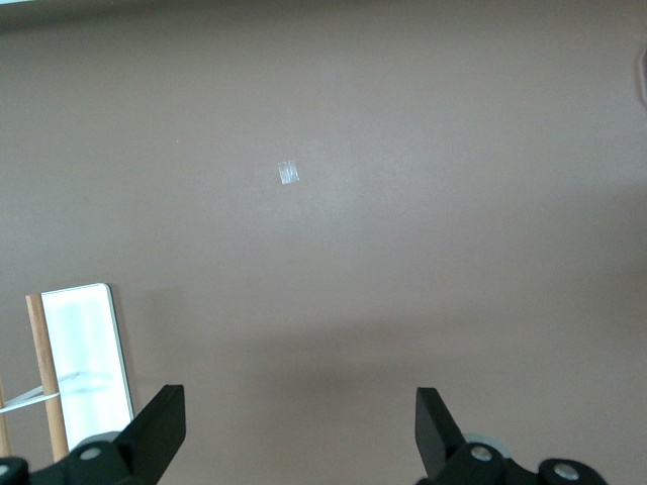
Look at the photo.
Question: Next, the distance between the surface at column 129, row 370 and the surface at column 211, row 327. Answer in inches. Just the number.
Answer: 5.3

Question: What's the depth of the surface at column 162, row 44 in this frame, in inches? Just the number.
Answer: 21.5

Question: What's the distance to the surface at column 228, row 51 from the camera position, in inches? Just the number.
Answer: 21.4

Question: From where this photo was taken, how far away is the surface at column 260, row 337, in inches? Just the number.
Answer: 21.5

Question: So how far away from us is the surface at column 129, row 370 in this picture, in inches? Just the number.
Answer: 21.8

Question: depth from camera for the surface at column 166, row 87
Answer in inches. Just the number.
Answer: 21.5

